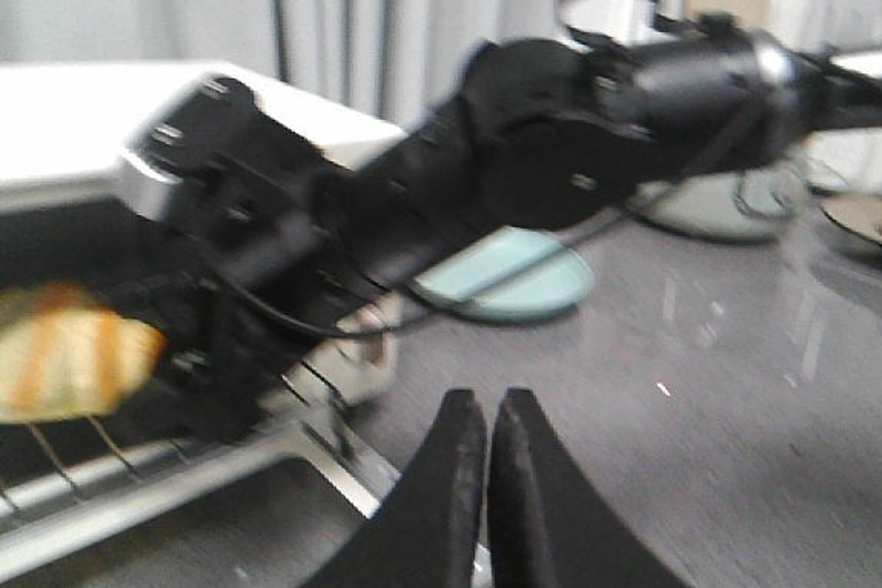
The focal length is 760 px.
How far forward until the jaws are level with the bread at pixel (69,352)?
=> 20.5 cm
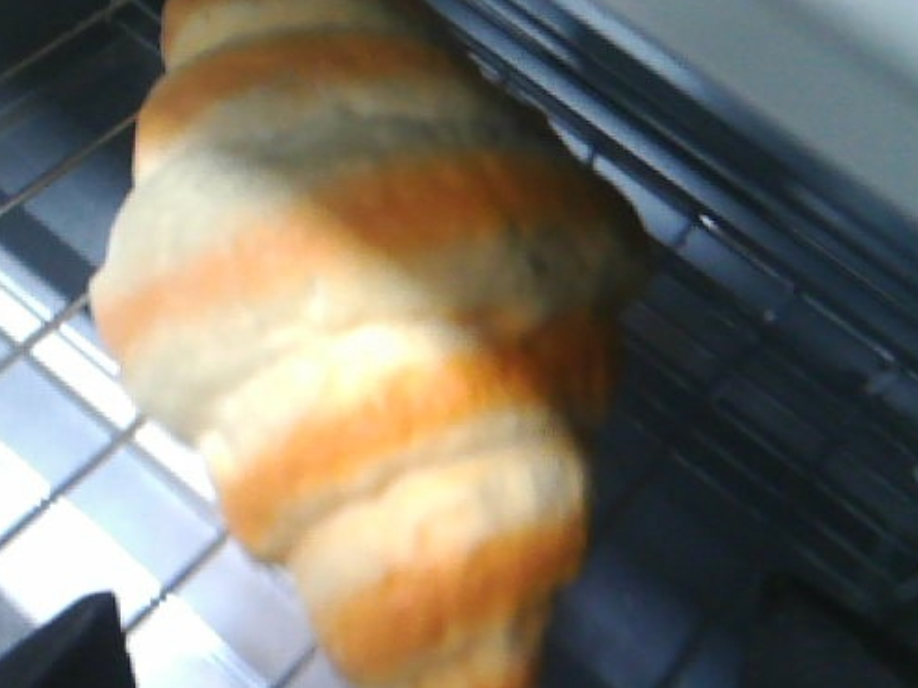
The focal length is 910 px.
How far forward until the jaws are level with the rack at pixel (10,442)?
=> 7.3 cm
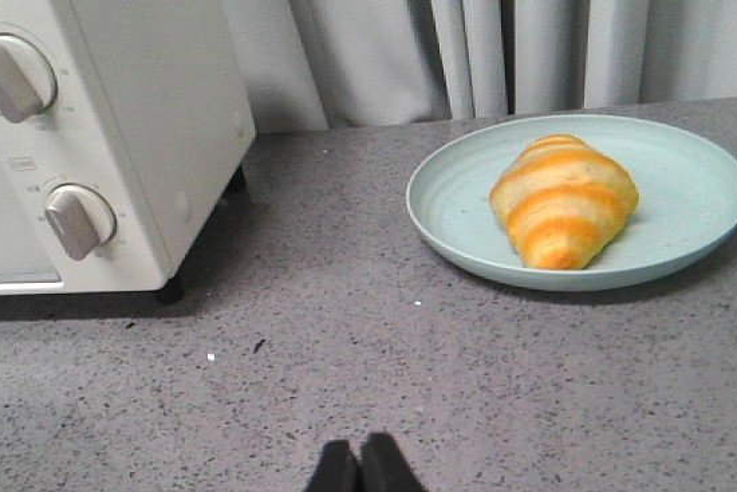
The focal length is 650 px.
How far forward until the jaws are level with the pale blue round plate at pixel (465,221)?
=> 33.1 cm
